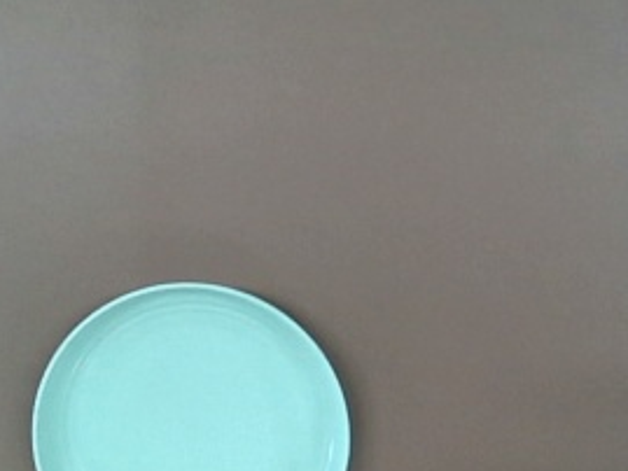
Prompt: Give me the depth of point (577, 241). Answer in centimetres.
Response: Approximately 56.9 cm.

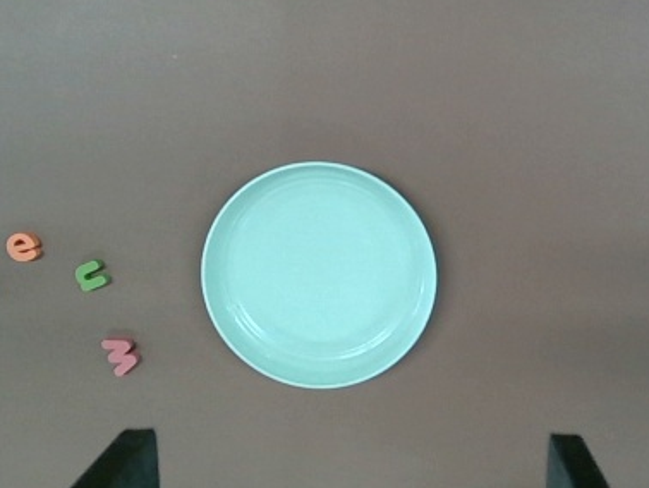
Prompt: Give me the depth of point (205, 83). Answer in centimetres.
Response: Approximately 56.7 cm.

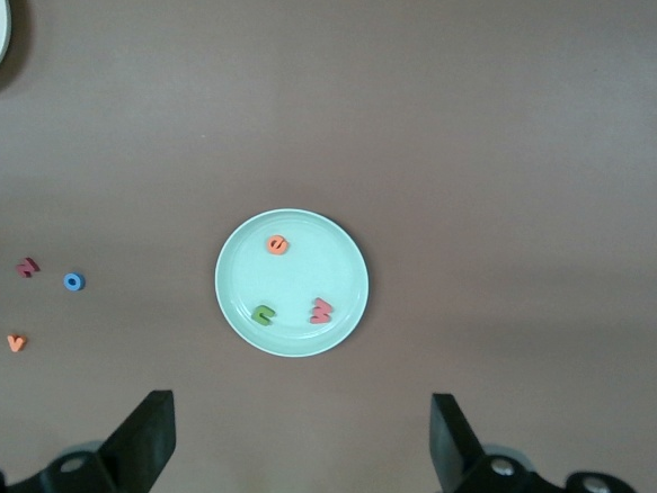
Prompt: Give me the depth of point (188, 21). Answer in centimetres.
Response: Approximately 53.1 cm.

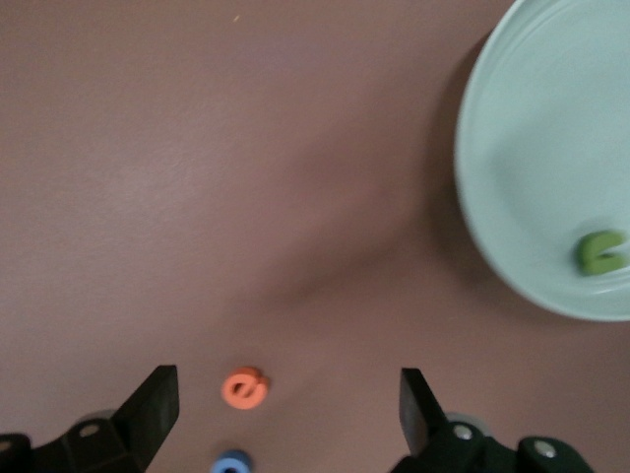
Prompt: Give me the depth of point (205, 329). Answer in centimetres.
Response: Approximately 23.9 cm.

